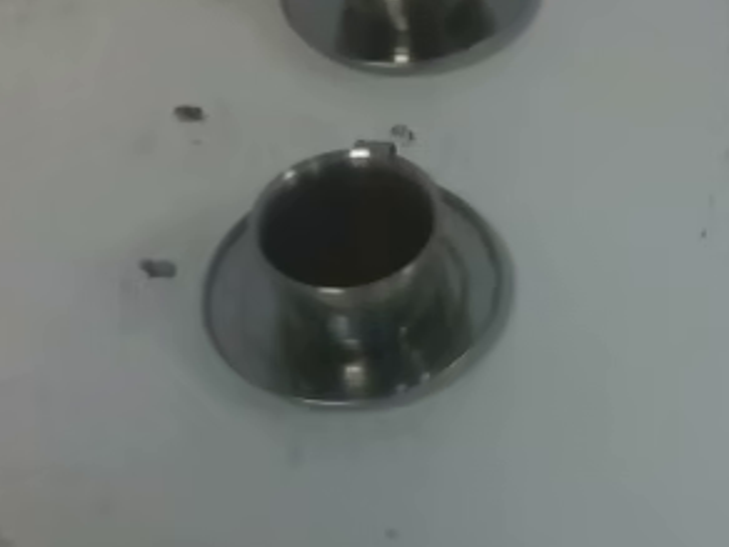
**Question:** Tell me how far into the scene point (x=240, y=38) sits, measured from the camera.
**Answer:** 573 mm

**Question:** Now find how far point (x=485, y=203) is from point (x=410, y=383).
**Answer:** 85 mm

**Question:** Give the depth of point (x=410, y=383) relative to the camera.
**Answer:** 446 mm

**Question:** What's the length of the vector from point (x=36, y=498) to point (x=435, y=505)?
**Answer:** 117 mm

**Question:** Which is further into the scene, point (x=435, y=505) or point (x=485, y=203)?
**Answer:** point (x=485, y=203)

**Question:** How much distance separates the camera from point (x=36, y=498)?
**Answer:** 445 mm

